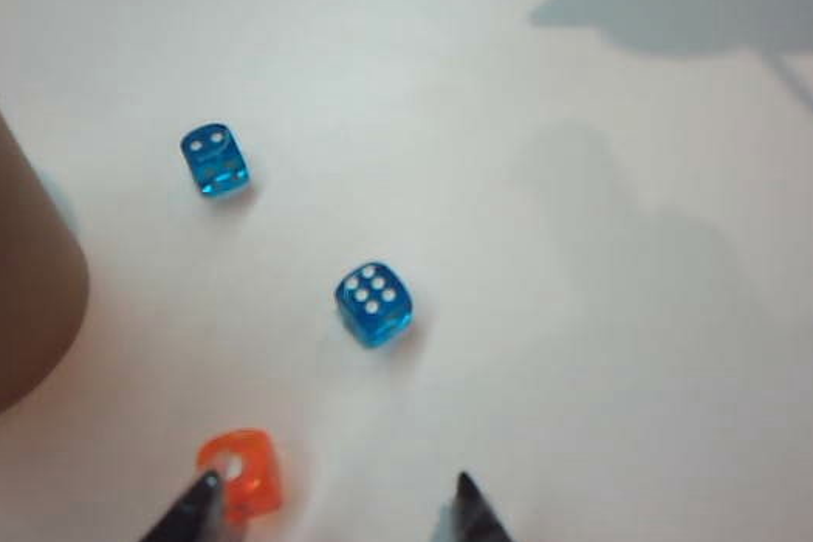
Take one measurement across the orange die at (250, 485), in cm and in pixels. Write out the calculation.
Real size ≈ 1.5 cm
Endpoints: (224, 434), (265, 515)
Size in the image = √((265 − 224)² + (515 − 434)²) = 91 px
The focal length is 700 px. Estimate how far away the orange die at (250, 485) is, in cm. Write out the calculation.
Distance = focal length × real size ÷ size in the image = 700 × 1.5 ÷ 91 = 11.5 cm
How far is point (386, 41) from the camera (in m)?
0.190
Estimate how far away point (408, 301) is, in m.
0.134
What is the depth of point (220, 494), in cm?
9.5
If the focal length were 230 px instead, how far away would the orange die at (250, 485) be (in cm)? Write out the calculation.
Distance = focal length × real size ÷ size in the image = 230 × 1.5 ÷ 91 = 3.8 cm
